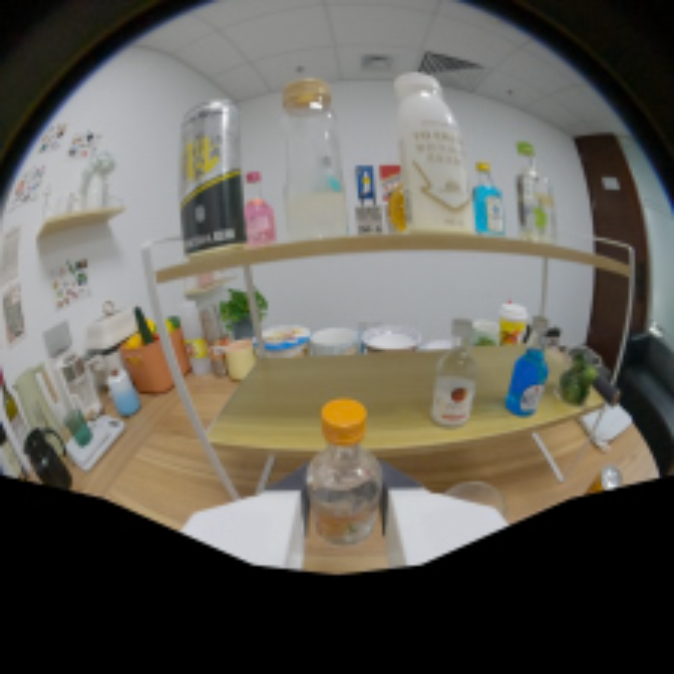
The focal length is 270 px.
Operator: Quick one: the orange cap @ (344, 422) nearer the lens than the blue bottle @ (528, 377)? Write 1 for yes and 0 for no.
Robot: 1
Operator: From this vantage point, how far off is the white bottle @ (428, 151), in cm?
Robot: Around 13.6 centimetres.
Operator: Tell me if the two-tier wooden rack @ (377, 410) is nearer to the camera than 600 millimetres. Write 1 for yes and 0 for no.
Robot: 1
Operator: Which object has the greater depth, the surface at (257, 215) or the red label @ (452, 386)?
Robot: I'd go with the surface at (257, 215).
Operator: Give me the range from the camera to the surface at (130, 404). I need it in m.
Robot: It's roughly 0.499 metres from the lens.
